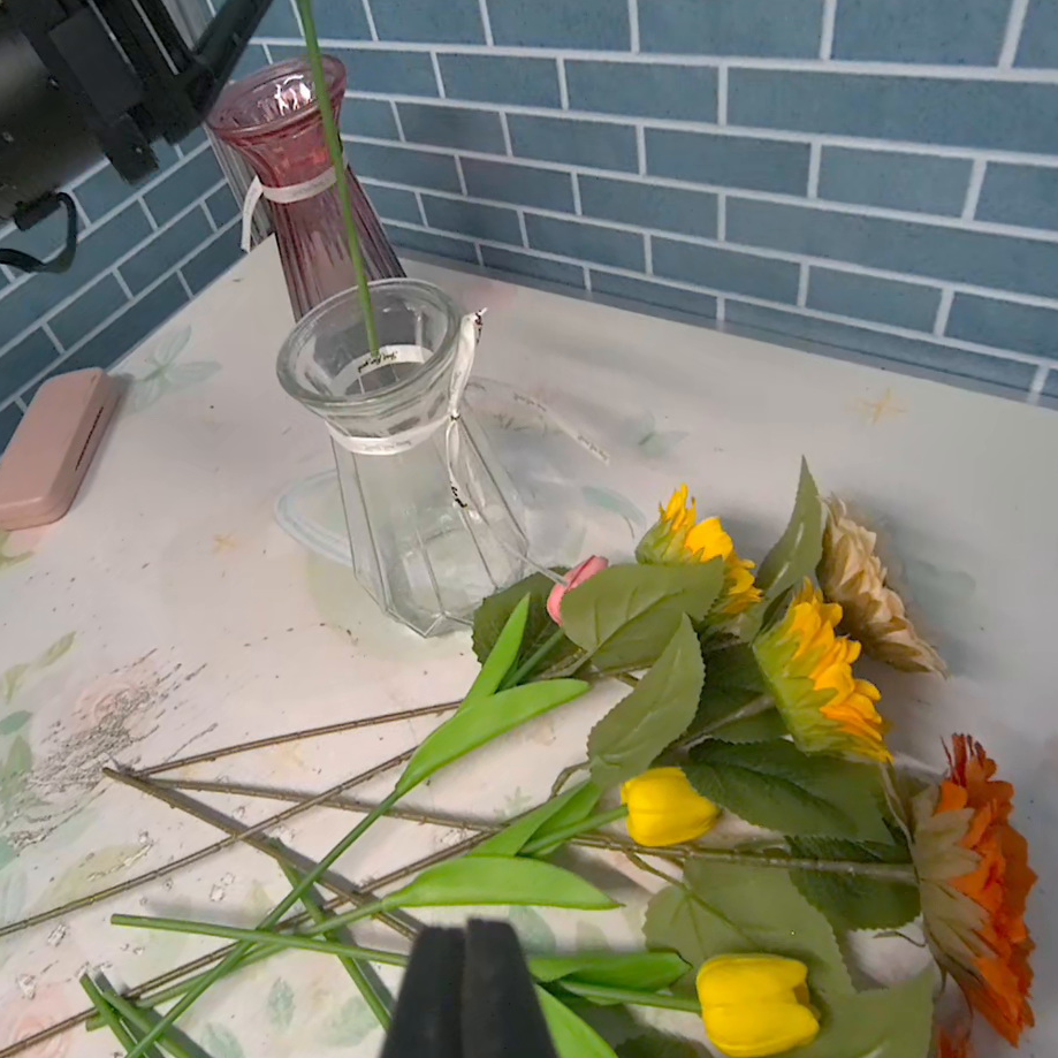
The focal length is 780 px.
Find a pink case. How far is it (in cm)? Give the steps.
Pixel: (32, 489)
Edge pixels: (10, 529), (97, 368)
Span in pixels = √((97 - 10)² + (529 - 368)²) = 183 px
Real span ≈ 15.9 cm
Distance from the camera = focal length × real span / span in pixels = 780 × 15.9 / 183 = 67.8 cm
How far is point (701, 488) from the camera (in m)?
0.509
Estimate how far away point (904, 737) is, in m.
0.386
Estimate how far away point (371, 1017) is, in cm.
36.5
